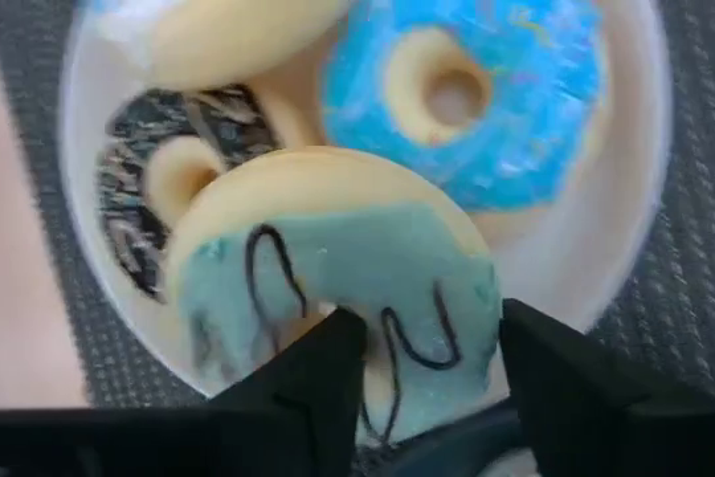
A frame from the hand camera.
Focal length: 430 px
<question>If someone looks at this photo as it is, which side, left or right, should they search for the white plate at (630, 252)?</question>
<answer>Right</answer>
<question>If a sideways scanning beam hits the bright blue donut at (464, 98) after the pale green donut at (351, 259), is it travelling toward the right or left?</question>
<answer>Right</answer>
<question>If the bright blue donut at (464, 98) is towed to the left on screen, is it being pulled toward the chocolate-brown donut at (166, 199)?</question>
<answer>Yes</answer>
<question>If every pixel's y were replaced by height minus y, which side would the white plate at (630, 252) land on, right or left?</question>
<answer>Right</answer>
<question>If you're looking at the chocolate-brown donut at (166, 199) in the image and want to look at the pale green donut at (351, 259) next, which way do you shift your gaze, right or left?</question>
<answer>Right</answer>
